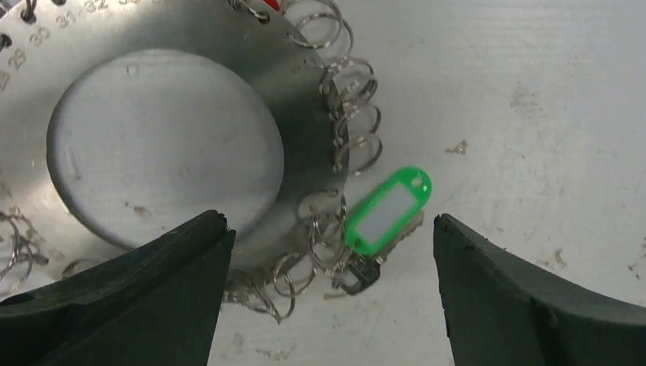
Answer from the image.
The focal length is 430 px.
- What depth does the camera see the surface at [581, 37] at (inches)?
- 7.4 inches.
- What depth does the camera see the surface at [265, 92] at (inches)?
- 6.6 inches.
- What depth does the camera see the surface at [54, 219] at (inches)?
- 6.9 inches.
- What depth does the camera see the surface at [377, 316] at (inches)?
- 8.8 inches.
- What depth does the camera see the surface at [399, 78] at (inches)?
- 7.1 inches.
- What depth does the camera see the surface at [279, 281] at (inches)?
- 8.0 inches.
